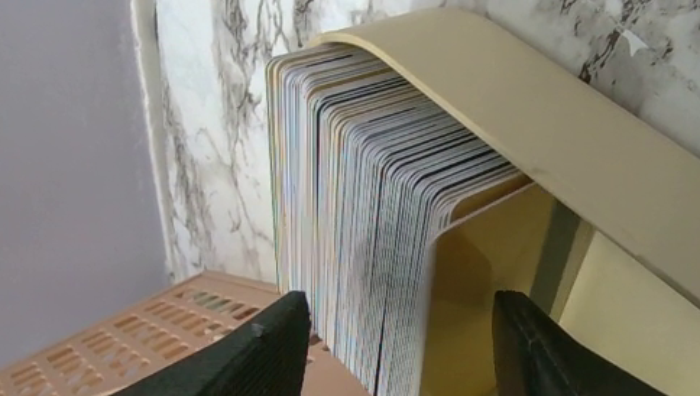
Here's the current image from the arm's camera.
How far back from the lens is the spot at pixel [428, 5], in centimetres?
18.6 cm
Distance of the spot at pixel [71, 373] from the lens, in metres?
0.354 m
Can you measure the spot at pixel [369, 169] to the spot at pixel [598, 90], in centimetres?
6.2 cm
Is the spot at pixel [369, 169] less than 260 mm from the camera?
Yes
